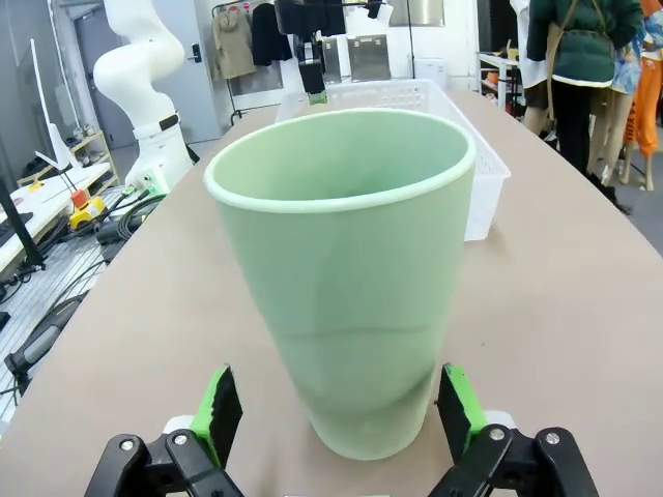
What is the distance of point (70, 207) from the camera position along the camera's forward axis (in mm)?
892

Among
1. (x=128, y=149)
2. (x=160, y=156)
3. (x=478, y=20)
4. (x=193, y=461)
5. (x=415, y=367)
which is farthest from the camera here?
(x=128, y=149)

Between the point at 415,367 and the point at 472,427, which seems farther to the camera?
the point at 415,367

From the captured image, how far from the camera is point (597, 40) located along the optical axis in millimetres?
1193

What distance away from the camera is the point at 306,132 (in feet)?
0.465

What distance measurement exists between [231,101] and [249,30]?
0.868 metres

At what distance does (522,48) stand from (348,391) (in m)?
2.367

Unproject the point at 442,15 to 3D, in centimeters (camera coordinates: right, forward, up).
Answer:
(116.3, 324.4, 259.5)

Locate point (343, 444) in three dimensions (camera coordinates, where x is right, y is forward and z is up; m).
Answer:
(0.006, 0.174, -0.092)

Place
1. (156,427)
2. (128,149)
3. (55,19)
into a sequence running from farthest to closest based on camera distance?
(128,149) > (55,19) > (156,427)

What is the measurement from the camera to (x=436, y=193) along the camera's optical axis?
3.45 inches

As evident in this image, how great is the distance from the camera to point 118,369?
0.843 feet

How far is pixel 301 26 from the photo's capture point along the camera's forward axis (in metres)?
0.390

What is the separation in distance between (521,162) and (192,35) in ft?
12.546

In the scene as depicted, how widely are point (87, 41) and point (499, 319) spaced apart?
5.496 meters

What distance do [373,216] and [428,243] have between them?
2.0 centimetres

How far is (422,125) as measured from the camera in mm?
129

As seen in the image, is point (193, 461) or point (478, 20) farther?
point (478, 20)

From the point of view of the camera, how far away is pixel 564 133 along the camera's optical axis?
1.601 meters

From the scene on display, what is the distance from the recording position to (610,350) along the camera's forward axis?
0.691 feet

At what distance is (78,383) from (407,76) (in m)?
4.107

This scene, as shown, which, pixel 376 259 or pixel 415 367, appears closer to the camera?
pixel 376 259

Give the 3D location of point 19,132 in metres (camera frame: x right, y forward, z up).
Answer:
(-2.525, 2.132, 1.043)
